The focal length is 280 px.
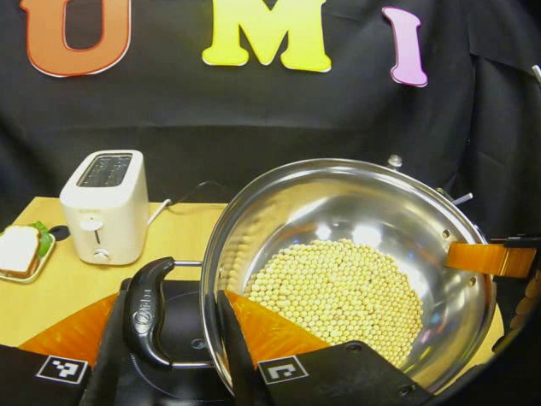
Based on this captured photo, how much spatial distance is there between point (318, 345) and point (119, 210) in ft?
1.164

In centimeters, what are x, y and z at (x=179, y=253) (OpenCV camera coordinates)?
(-16.4, 10.9, 48.0)

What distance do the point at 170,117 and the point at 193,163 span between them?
5.91 inches

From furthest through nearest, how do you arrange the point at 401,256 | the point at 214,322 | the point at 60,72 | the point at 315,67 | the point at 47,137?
the point at 315,67
the point at 47,137
the point at 60,72
the point at 401,256
the point at 214,322

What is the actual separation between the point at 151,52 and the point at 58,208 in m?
0.484

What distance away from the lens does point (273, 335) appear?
10.2cm

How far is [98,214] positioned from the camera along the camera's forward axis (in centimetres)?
33.5

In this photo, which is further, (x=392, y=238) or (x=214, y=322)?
(x=392, y=238)

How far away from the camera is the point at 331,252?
0.244m

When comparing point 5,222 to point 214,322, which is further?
point 5,222

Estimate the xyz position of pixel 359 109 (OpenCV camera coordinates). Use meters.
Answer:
(0.281, -0.293, 0.742)

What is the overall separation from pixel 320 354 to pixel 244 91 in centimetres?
66.5

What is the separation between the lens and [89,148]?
55.1 centimetres

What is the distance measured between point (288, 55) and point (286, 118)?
193 mm

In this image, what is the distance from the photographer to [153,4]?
0.430 m

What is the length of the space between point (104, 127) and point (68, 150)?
0.401 ft

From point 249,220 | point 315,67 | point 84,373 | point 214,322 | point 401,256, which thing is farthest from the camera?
point 315,67

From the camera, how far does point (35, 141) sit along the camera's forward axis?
479 mm

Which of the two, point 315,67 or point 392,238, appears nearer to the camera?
point 392,238

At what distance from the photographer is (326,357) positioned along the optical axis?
0.080 meters

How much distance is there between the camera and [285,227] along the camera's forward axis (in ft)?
0.782

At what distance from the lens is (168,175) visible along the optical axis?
671mm

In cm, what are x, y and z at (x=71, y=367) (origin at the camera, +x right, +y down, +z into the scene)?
(-5.3, 6.2, 5.3)
